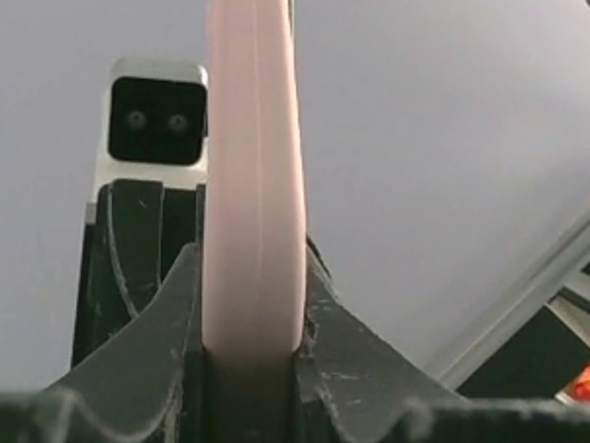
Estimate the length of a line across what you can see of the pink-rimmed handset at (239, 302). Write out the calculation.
Physical size ≈ 1.2 cm
Endpoints: (202, 302), (302, 302)
Size in pixels = 302 - 202 = 100 px
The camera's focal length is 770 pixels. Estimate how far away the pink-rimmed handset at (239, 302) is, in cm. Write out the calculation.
Distance = focal length * physical size / size in pixels = 770 * 1.2 / 100 = 9.2 cm
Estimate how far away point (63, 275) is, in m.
0.794
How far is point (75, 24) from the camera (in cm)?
74.7
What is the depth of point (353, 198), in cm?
86.2
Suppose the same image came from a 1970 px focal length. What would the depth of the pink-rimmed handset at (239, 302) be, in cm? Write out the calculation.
Distance = focal length * physical size / size in pixels = 1970 * 1.2 / 100 = 23.6 cm
